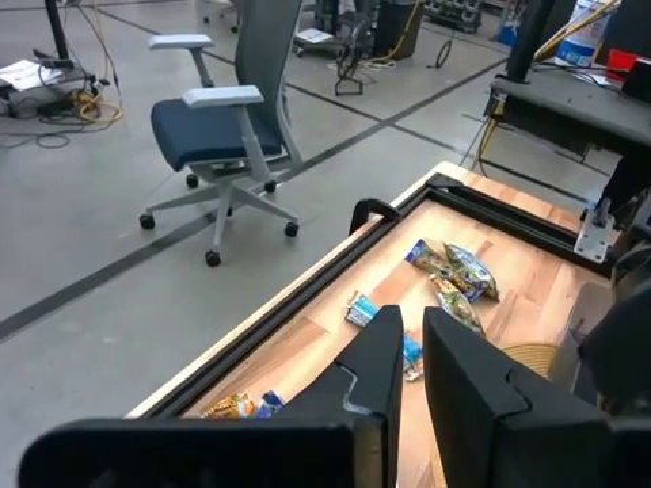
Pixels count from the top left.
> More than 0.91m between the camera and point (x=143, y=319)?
Yes.
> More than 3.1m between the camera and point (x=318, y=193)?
No.
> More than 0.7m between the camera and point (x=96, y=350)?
Yes.
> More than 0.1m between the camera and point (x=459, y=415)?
No.
